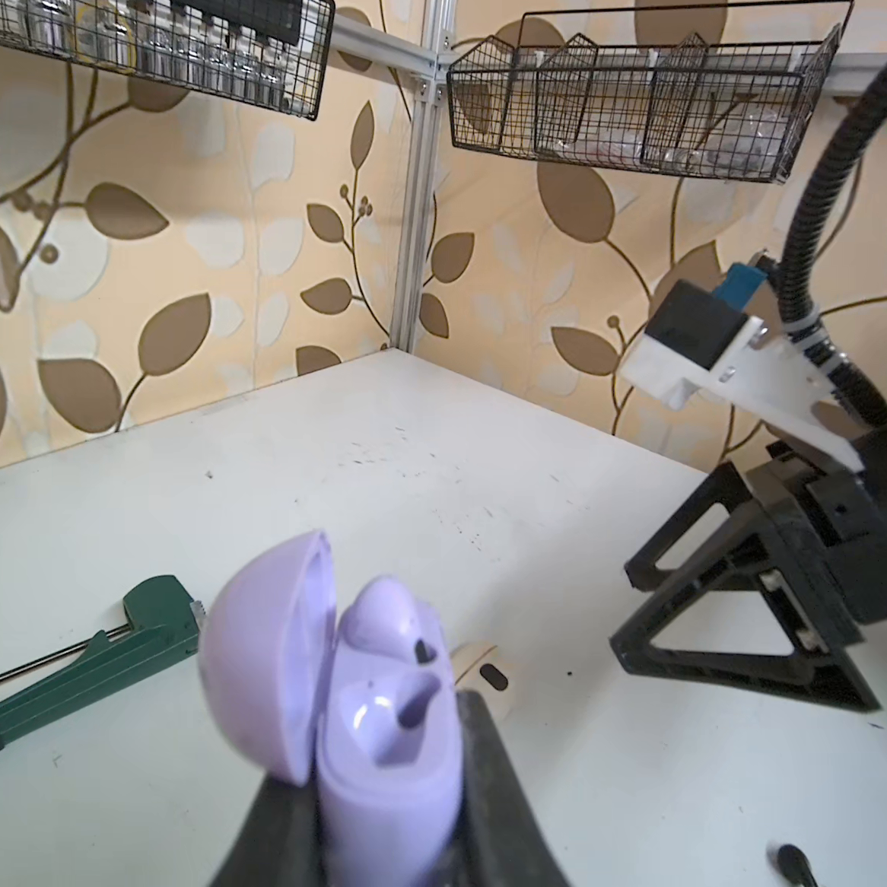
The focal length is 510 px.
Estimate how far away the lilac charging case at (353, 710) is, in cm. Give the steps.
Real size ≈ 3.2 cm
Edge pixels: (268, 771), (445, 645)
Apparent size = sqrt((445 - 268)^2 + (771 - 645)^2) = 217 px
Depth = focal length * real size / apparent size = 510 * 3.2 / 217 = 7.5 cm
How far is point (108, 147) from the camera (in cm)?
49.1
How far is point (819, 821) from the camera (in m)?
0.29
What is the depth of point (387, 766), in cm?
7.2
